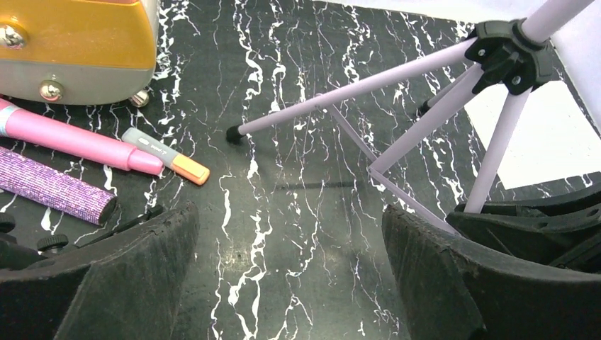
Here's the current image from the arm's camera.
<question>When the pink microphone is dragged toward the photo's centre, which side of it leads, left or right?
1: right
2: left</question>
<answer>1</answer>
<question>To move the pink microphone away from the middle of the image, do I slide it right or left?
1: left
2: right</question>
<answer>1</answer>
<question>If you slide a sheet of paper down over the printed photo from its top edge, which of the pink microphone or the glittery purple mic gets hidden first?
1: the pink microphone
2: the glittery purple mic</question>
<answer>1</answer>
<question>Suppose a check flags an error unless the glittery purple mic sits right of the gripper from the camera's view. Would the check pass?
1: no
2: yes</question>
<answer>1</answer>
